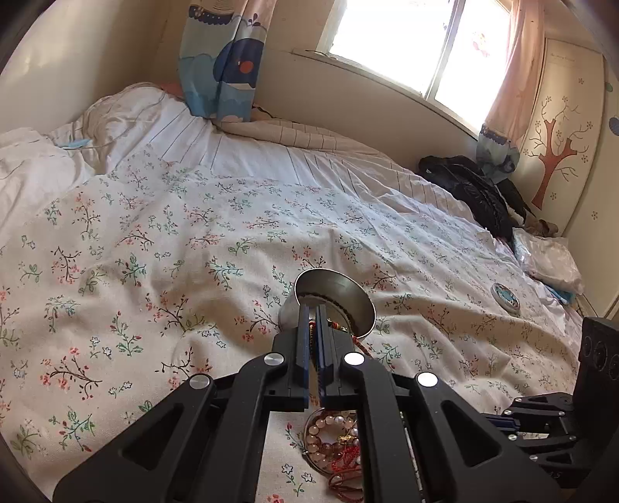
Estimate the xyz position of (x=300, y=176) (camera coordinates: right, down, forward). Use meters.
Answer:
(-0.018, -0.211, 0.646)

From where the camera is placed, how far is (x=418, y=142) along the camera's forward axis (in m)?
1.092

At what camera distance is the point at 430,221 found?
2.129 ft

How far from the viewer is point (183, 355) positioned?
17.8cm

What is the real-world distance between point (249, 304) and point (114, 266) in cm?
16.7

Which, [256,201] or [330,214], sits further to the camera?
[330,214]

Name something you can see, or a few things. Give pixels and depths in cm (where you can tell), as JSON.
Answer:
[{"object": "plastic bag", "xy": [549, 259]}, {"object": "open tin", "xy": [332, 299], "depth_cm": 29.8}, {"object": "small round lid", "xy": [506, 296], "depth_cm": 42.0}, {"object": "bedspread", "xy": [163, 271], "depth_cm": 25.9}]

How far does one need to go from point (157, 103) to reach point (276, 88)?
0.553 metres

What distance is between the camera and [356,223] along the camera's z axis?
1.645ft

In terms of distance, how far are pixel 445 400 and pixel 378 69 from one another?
1427 millimetres

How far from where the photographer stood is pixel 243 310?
0.747ft

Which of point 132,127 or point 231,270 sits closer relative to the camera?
point 231,270

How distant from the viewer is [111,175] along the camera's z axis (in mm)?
328

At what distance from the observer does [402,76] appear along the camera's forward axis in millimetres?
988

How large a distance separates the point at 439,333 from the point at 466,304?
0.091 metres

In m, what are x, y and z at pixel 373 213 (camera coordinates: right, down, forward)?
(0.161, -0.094, 0.562)

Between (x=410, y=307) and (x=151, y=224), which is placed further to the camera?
(x=410, y=307)

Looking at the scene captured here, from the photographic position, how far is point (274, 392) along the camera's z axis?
6.8 centimetres
